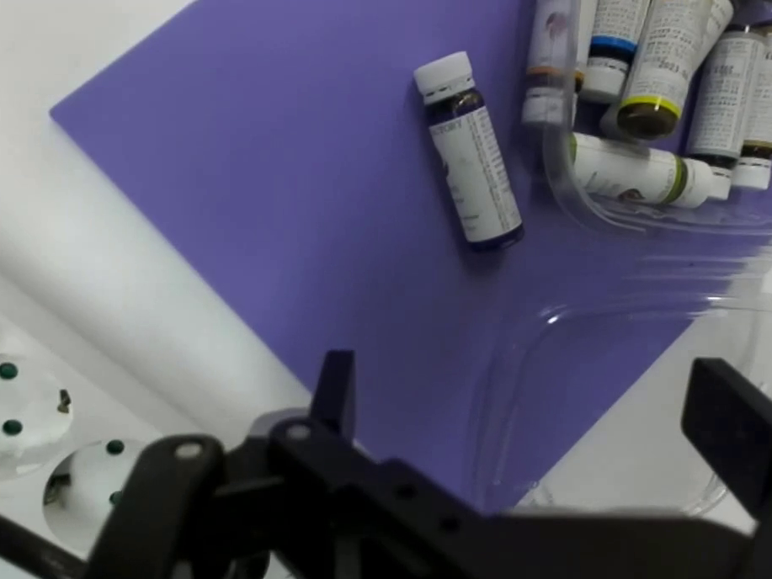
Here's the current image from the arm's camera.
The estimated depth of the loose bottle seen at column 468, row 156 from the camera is 23.9 centimeters.
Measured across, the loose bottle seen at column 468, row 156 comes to 2.3 centimeters.
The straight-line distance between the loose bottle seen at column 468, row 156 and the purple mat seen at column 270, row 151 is 7.6 centimeters.
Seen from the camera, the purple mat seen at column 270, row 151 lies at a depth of 23.4 centimeters.
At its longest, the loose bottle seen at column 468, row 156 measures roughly 7.6 centimeters.
